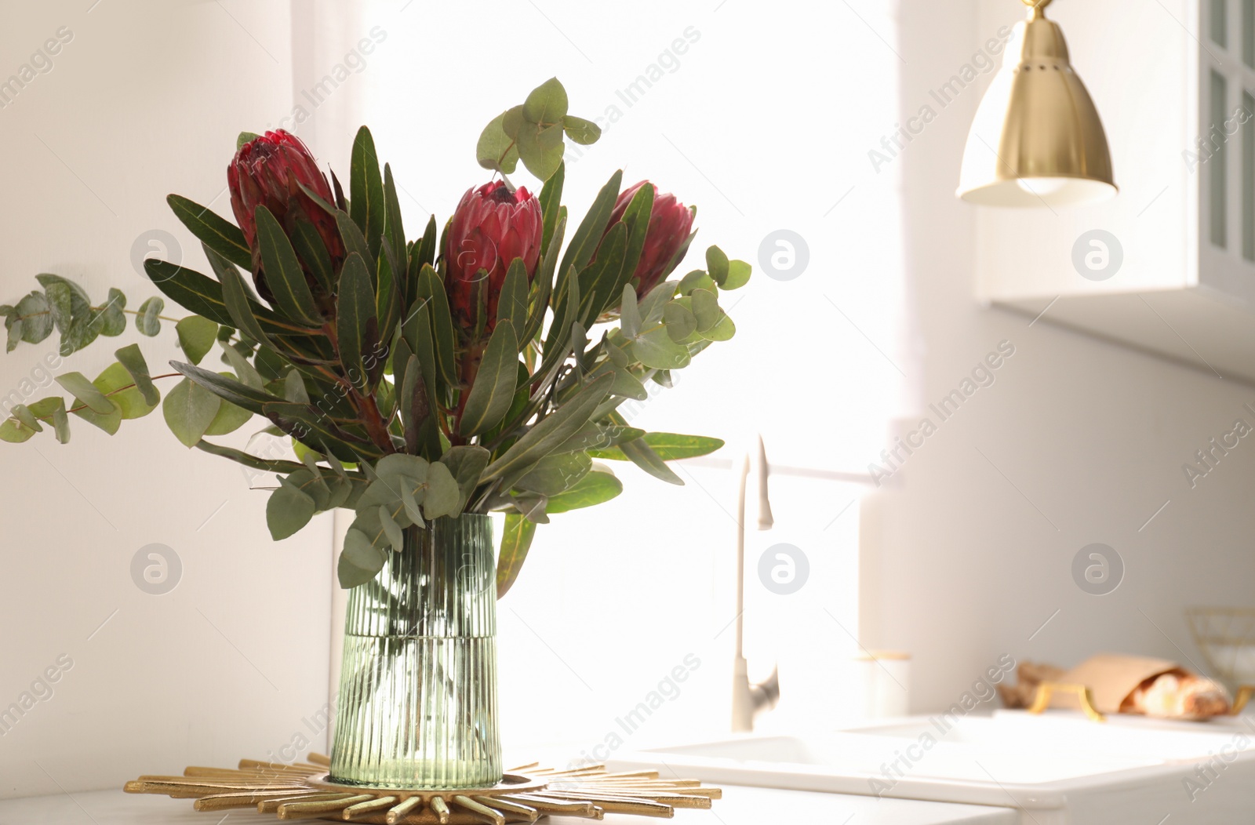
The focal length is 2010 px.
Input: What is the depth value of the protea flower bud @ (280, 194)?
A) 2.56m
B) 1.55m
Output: B
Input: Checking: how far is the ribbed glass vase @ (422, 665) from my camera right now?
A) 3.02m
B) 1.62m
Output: B
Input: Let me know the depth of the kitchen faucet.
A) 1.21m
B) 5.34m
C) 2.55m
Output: C
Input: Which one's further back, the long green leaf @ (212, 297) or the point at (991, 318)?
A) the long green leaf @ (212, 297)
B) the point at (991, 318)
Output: B
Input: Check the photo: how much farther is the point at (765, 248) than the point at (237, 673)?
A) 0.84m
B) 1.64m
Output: A
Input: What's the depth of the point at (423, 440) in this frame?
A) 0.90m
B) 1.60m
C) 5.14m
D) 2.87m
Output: B
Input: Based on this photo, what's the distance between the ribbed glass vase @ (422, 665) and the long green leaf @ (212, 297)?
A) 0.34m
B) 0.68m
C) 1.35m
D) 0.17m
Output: A
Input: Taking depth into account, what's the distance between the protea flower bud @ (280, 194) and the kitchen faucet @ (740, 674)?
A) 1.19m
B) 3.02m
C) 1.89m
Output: A
